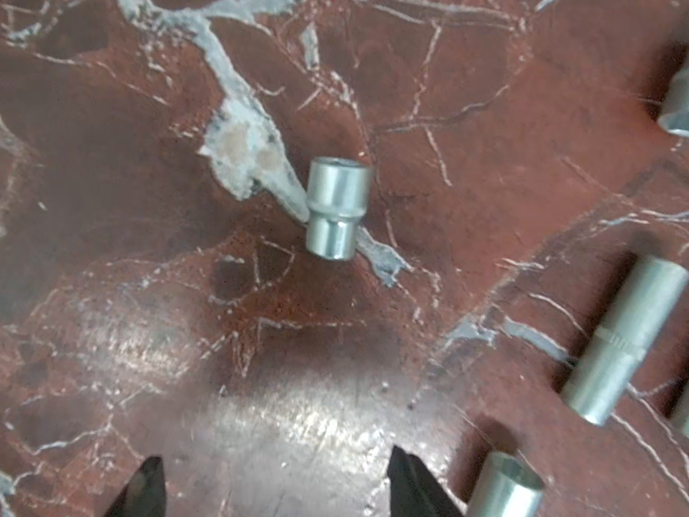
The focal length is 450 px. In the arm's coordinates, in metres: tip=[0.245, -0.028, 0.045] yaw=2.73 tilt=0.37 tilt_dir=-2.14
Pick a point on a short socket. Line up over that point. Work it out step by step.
Short socket: pixel (336, 208)
Going straight down, the gripper lands at: (272, 393)
Offset right in the picture ≈ 0.016 m
Offset up in the picture ≈ 0.052 m
Picture right, in the arm's axes = (cos(yaw), sin(yaw)) = (cos(2.73), sin(2.73)) = (-0.916, 0.400)
Picture up, in the arm's axes = (-sin(yaw), cos(yaw)) = (-0.400, -0.916)
Move = offset right * picture right + offset up * picture up = 0.016 * (-0.916, 0.400) + 0.052 * (-0.400, -0.916) = (-0.035, -0.041) m
Goal = tip + move = (0.245, -0.028) + (-0.035, -0.041) = (0.210, -0.069) m
Length of the move = sqrt((-0.035)^2 + (-0.041)^2) = 0.054 m
Lined up already (within 0.02 m)? 0.054 >= 0.02, so no
